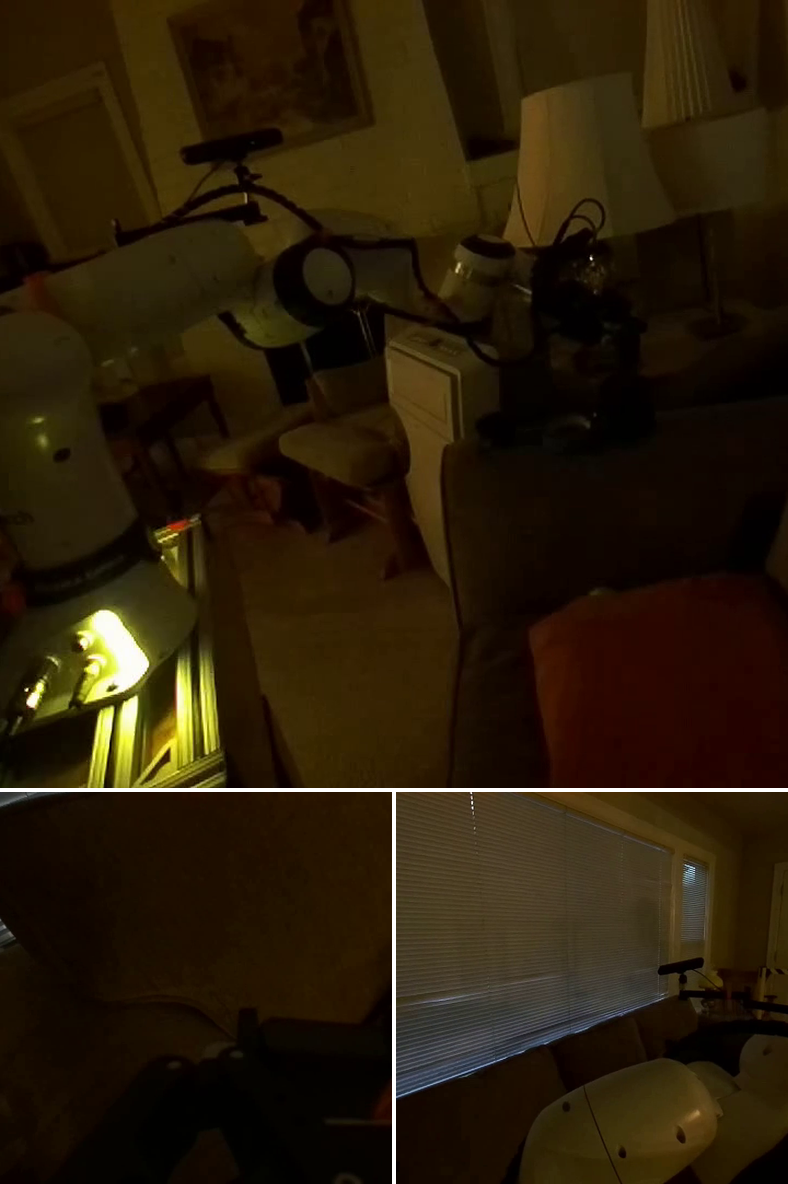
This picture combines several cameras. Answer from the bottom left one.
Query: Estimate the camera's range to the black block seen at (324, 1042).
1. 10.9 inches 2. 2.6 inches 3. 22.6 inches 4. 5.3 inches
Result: 4
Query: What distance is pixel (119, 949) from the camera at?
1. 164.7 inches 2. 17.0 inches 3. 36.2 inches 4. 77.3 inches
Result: 2
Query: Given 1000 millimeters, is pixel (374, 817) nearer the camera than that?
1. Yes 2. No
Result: 1
